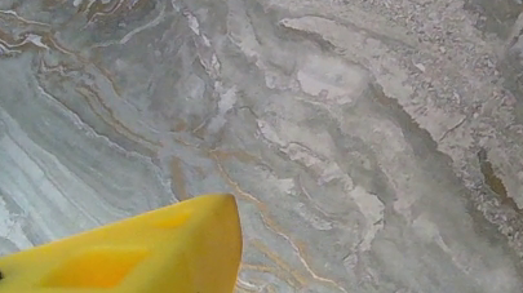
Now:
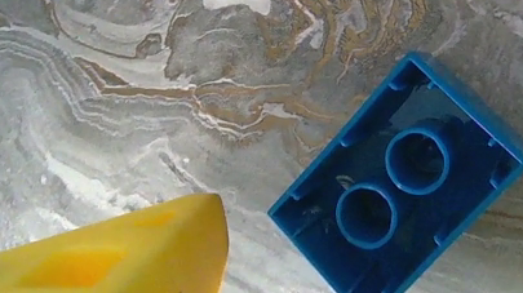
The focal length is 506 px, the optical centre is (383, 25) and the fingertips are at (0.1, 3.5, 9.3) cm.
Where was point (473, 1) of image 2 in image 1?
[175, 2]
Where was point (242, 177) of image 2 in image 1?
out of view
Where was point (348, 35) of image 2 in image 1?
[97, 3]
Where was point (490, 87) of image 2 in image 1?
[164, 56]
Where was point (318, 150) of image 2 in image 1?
[51, 72]
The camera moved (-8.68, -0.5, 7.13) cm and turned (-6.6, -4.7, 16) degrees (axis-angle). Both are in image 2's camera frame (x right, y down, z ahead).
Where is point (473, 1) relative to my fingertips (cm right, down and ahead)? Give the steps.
Match in image 1: (175, 2)
Lens distortion: small
Without the rotation = (175, 2) rotated by (6.6, 4.7, -16) degrees = (214, -3)
Parallax in x = 214 - 473 = -259 px
Pixels from centre = 214 - 383 = -169 px
Depth = (focal length * move right - pixels from centre * move ahead) / parallax = (506 * (-8.68) - (-169) * 7.13) / (-259) = (-4392.08 - (-1204.97)) / (-259) = -3187.11 / (-259) = 12.3 cm
Right of the camera = (x - centre x) * depth / focal length = (473 - 383) * 12.3 / 506 = 2.2 cm
Down from the camera = (y - centre y) * depth / focal length = (1 - 25) * 12.3 / 506 = -0.6 cm
From the fingertips = (right, down, depth) - fingertips = (2.2, -0.6, 12.3) - (0.1, 3.5, 9.3) = (2.1, -4.1, 3.0) cm
Between the fingers? no
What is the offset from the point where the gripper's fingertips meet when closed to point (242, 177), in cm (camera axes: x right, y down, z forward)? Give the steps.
Match in image 1: out of view, so can't triangulate
Depth by eye ~ 13.7 cm
Right of the camera = (x - centre x) * depth / focal length = (242 - 383) * 13.7 / 506 = -3.8 cm
Down from the camera = (y - centre y) * depth / focal length = (177 - 25) * 13.7 / 506 = 4.1 cm
From the fingertips = (right, down, depth) - fingertips = (-3.8, 4.1, 13.7) - (0.1, 3.5, 9.3) = (-3.9, 0.6, 4.4) cm
Between the fingers? no
